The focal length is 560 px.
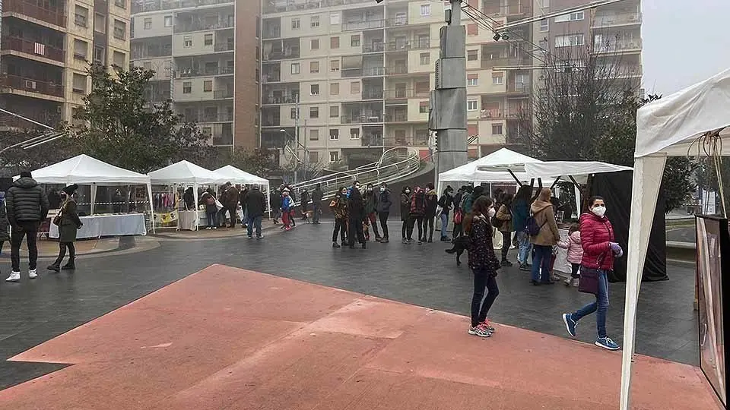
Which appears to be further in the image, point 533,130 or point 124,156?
point 533,130

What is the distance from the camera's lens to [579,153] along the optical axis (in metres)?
20.9

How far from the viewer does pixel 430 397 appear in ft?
14.1

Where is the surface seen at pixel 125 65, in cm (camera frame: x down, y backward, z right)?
(-1235, -4912, -2123)

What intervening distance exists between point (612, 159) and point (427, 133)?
41096 millimetres

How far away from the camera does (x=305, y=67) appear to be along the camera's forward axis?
58.0 meters

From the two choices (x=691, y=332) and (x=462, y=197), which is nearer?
(x=691, y=332)

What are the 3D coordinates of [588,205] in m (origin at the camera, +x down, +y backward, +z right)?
(0.00, -6.29, 2.53)

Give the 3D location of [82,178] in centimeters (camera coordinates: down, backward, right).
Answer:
(-79, -1619, -824)

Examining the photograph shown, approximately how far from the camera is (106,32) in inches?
1866

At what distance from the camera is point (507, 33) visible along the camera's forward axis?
2228 cm

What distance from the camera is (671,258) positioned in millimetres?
12094

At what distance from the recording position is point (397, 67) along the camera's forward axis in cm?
5519

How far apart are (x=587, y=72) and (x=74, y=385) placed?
70.9 ft

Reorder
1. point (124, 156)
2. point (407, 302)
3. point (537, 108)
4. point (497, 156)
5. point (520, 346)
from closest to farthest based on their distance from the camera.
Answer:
point (520, 346) → point (407, 302) → point (497, 156) → point (124, 156) → point (537, 108)

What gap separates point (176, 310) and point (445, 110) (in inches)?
561

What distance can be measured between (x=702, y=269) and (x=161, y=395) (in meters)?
4.16

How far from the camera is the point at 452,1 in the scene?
1945 cm

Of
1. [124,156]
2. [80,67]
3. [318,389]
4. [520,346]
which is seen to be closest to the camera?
[318,389]

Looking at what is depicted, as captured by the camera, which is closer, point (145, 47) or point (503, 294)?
point (503, 294)

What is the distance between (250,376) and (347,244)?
33.2ft

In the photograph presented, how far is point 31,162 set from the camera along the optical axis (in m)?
29.4

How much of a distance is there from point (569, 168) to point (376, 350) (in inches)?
224
